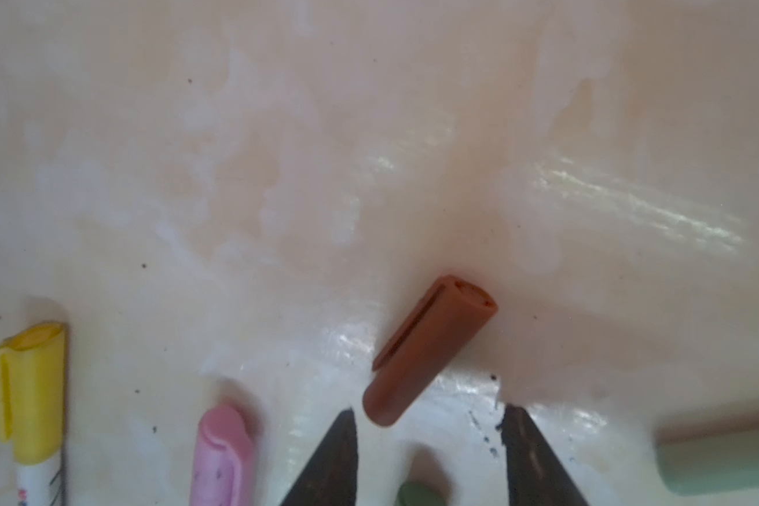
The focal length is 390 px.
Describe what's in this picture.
A wrist camera looks down on a glossy, blotchy cream surface with a brown pen cap lying between two dark gripper fingers, and yellow, pink, green and pale green items partly in view at the edges.
Starting from the current fingertip position, how should the arm move in the gripper frame to reach the loose brown cap at column 431, row 347?
right 0.1 centimeters, then up 1.9 centimeters, then forward 0.6 centimeters
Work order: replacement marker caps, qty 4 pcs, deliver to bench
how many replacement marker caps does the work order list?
4 pcs
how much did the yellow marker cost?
Can't tell from a photo.
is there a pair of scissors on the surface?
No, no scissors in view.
